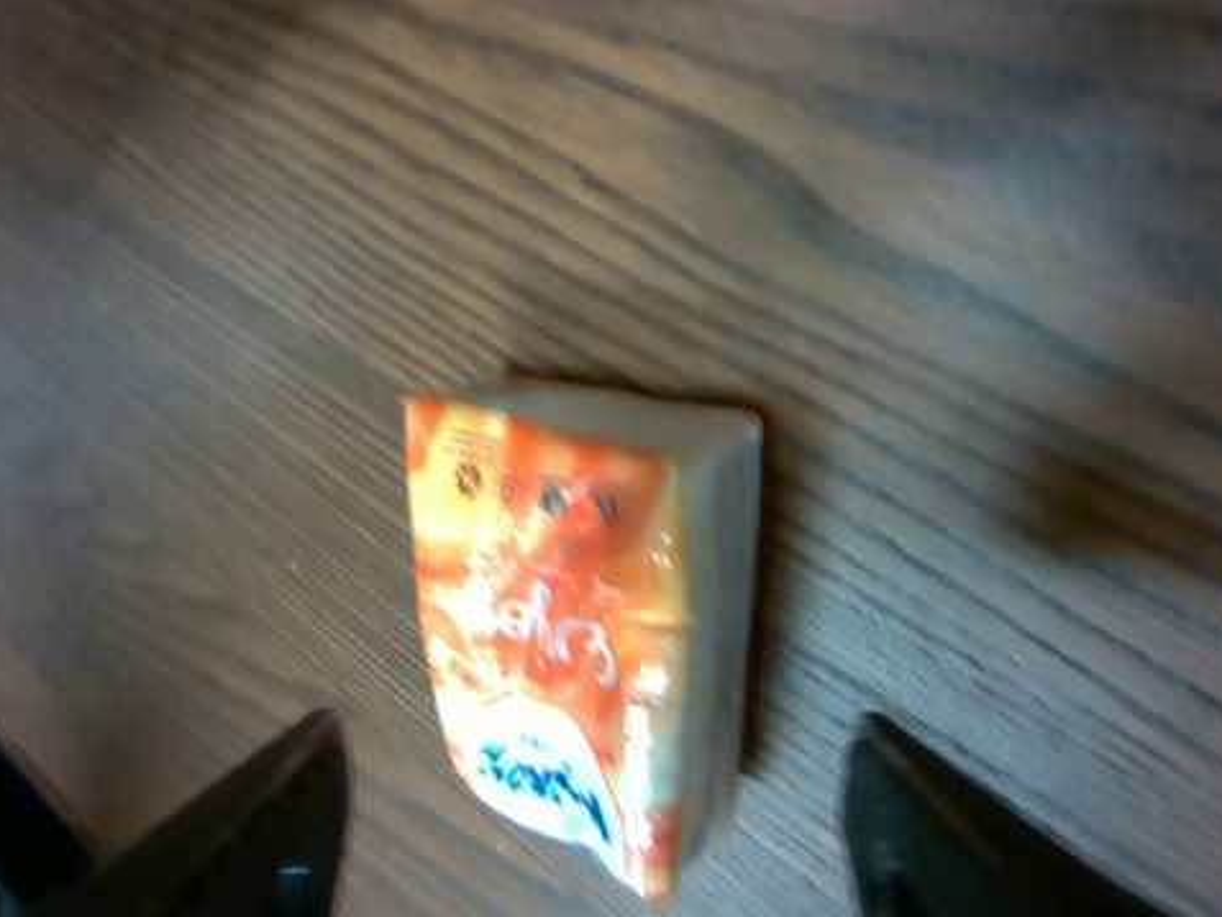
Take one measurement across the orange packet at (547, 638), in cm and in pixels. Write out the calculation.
True span ≈ 5.3 cm
Edge pixels: (425, 631), (747, 651)
Span in the image = sqrt((747 - 425)^2 + (651 - 631)^2) = 323 px
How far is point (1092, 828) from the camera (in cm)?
11.8
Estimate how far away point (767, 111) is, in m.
0.11
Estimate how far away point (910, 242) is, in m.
0.11
